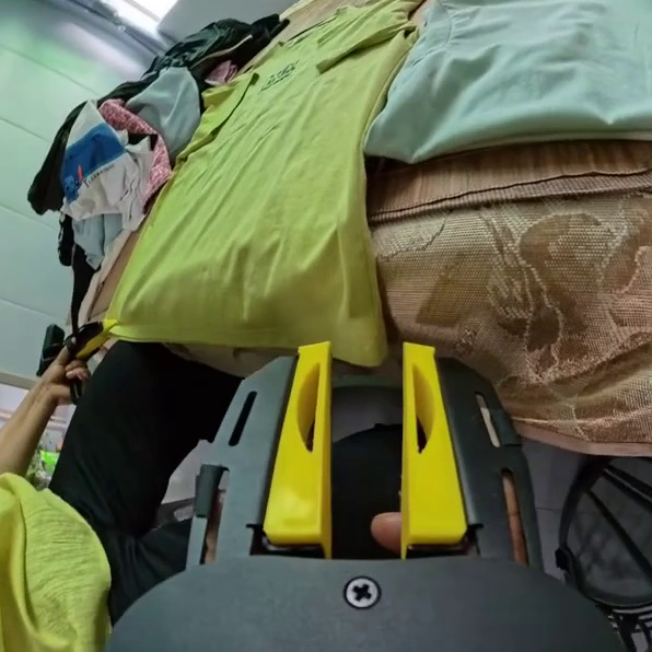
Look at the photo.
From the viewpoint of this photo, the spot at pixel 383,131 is 8.3 inches away.
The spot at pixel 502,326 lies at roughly 7.1 inches from the camera.
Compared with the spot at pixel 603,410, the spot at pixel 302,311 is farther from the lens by 5.1 inches.
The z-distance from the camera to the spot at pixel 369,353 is 8.7 inches.
